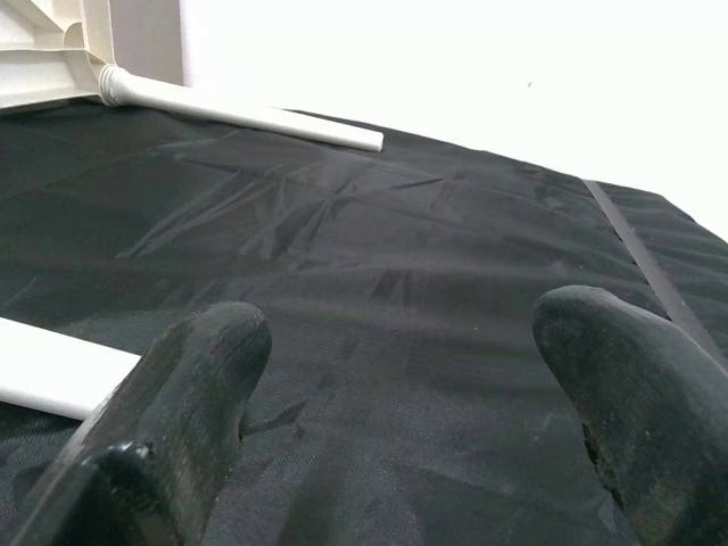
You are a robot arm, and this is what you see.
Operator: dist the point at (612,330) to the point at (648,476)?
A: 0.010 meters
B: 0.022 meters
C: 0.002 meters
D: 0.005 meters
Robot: B
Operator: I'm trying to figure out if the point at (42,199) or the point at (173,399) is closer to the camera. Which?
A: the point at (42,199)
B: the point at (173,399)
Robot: B
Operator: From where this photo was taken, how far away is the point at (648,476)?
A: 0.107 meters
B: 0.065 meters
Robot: B
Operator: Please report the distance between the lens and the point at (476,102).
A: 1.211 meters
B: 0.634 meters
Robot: B
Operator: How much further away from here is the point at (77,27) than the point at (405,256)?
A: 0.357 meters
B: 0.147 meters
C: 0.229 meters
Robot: C
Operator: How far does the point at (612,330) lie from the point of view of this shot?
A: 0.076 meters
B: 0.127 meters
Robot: A
